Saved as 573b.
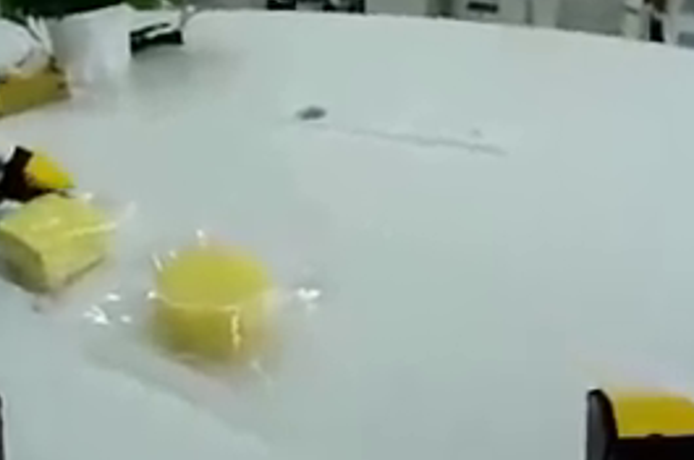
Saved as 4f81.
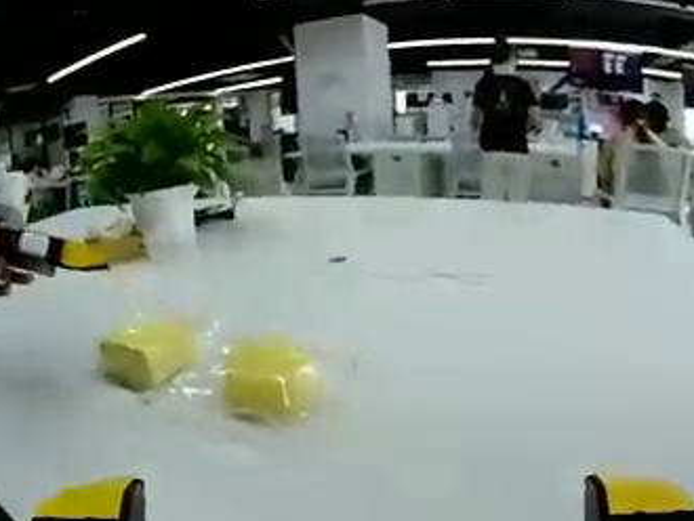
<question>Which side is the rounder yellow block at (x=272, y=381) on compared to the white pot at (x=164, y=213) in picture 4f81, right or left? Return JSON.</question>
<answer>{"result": "right"}</answer>
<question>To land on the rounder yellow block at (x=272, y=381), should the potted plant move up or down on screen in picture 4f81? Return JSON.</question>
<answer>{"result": "down"}</answer>
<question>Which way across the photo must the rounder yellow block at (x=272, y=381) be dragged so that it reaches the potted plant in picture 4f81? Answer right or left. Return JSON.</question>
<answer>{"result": "left"}</answer>
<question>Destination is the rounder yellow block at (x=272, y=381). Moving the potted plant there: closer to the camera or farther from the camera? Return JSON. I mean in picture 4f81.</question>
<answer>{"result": "closer"}</answer>
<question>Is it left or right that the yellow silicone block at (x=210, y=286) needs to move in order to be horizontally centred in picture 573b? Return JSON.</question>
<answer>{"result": "right"}</answer>
